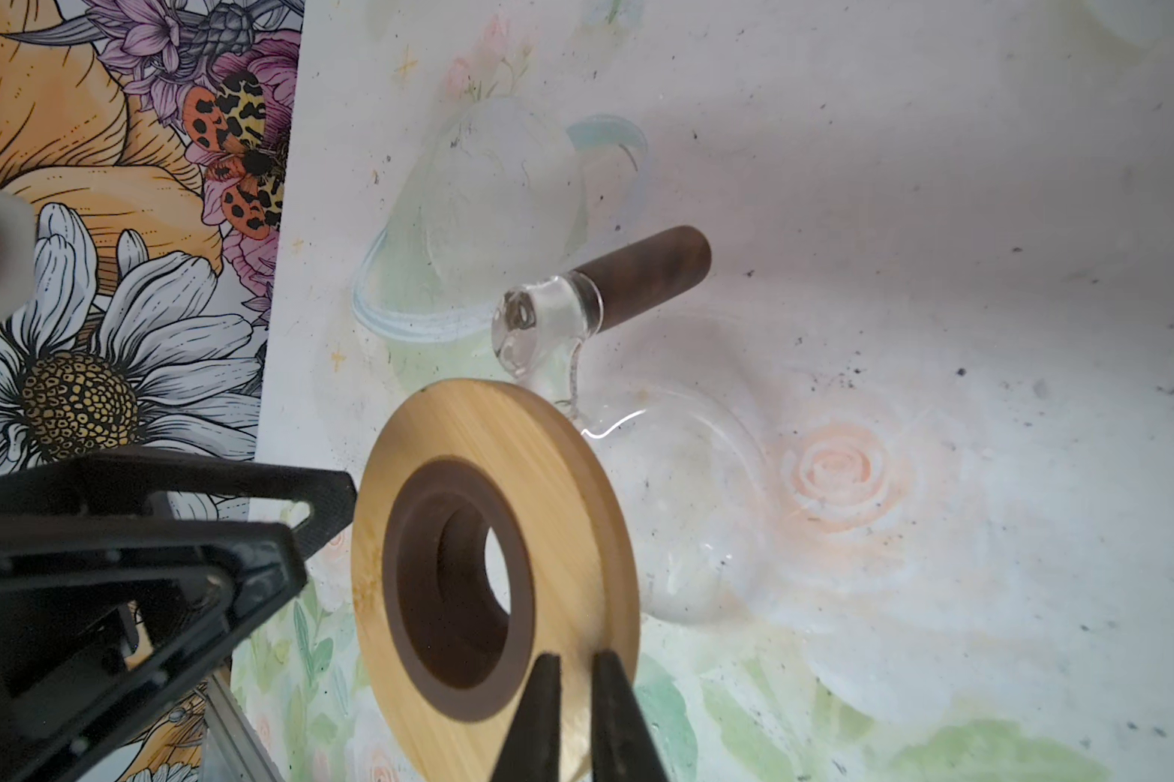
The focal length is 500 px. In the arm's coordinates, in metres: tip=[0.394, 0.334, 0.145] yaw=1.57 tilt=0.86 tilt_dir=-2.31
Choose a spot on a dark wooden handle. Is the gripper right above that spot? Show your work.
Dark wooden handle: pixel (644, 274)
Going straight down, the gripper lands at: (787, 549)
Error right in the image ≈ -0.022 m
Error up in the image ≈ 0.090 m
Image right, in the arm's axes = (cos(yaw), sin(yaw)) = (cos(1.57), sin(1.57)) = (0.001, 1.000)
Image up, in the arm's axes = (-sin(yaw), cos(yaw)) = (-1.000, 0.001)
Move = error right × image right + error up × image up = -0.022 × (0.001, 1.000) + 0.090 × (-1.000, 0.001) = (-0.090, -0.022) m
Target = tip + move = (0.394, 0.334) + (-0.090, -0.022) = (0.304, 0.312) m
Length of the move = √((-0.090)² + (-0.022)²) = 0.093 m
Lined up (within 0.02 m)? 0.093 ≥ 0.02, so no
